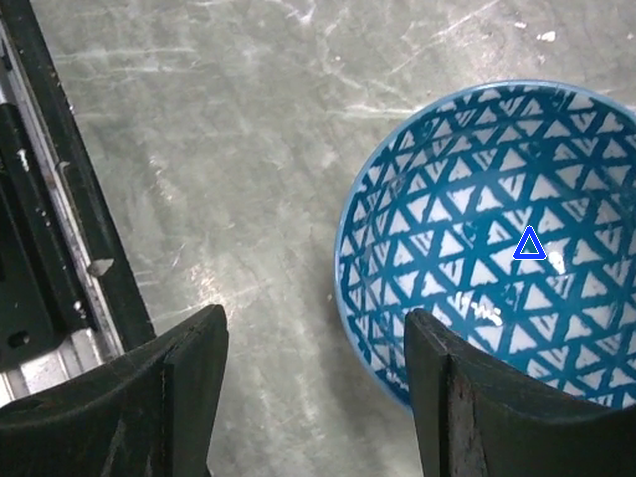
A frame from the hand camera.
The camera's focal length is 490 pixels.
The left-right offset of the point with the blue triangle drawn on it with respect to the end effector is 81 millimeters right.
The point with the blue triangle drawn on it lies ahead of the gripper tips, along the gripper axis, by 47 millimeters.
